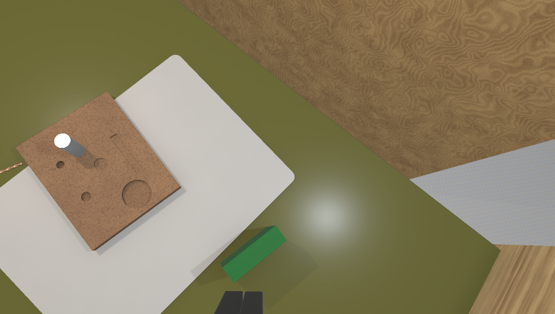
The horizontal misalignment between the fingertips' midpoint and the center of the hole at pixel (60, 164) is 230 millimetres.
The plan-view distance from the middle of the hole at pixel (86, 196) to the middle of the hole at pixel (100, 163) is 44 millimetres.
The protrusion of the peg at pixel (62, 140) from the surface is 51 millimetres.
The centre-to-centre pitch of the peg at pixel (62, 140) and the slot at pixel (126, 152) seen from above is 58 millimetres.
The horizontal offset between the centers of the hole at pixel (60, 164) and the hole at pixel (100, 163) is 47 millimetres.
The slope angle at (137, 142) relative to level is 0 deg.
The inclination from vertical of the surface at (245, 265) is 90 deg.
